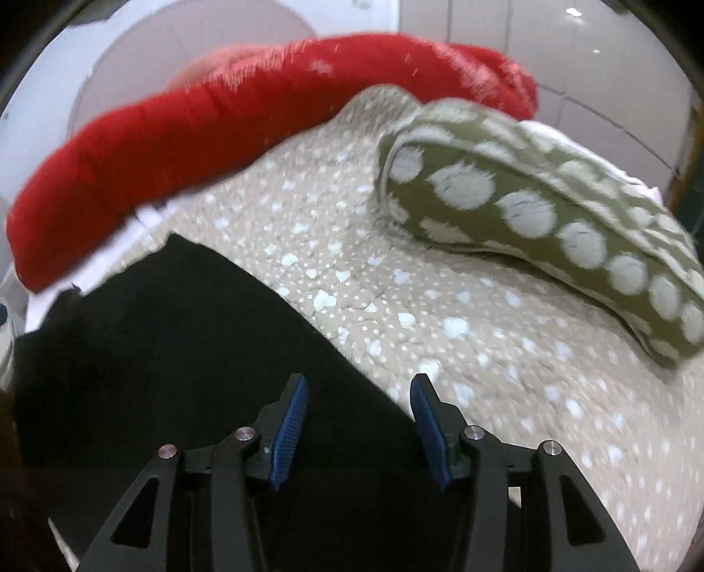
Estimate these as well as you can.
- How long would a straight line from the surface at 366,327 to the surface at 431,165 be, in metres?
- Somewhere around 0.118 m.
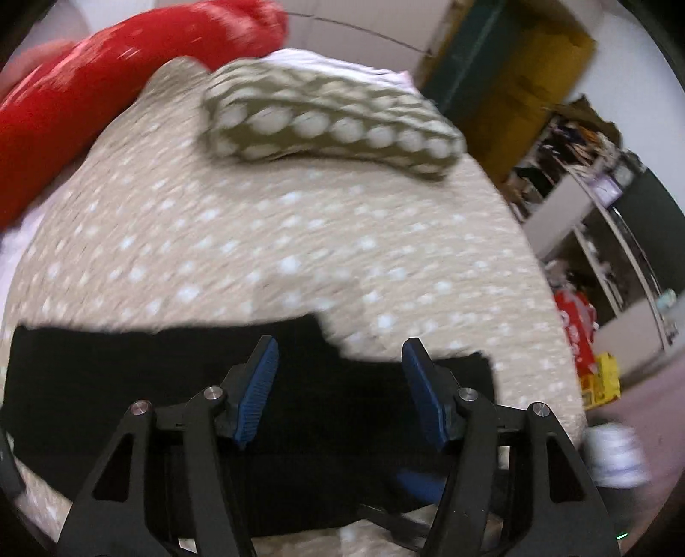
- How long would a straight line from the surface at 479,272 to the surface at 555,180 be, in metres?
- Somewhere around 1.952 m.
